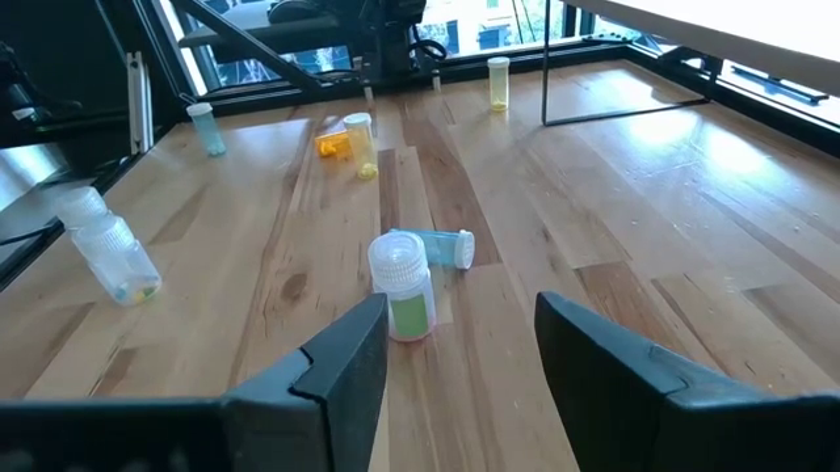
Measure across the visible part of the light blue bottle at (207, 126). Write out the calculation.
Physical size ~ 6.8 cm
Edge pixels: (197, 104), (220, 155)
Size in pixels = sqrt((220 - 197)**2 + (155 - 104)**2) = 56 px
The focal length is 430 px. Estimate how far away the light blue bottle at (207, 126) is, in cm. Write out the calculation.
Depth = focal length * physical size / size in pixels = 430 * 6.8 / 56 = 52.2 cm
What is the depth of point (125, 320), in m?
0.301
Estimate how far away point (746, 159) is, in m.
0.390
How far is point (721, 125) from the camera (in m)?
0.454
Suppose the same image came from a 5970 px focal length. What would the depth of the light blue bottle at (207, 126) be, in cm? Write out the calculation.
Depth = focal length * physical size / size in pixels = 5970 * 6.8 / 56 = 724.9 cm
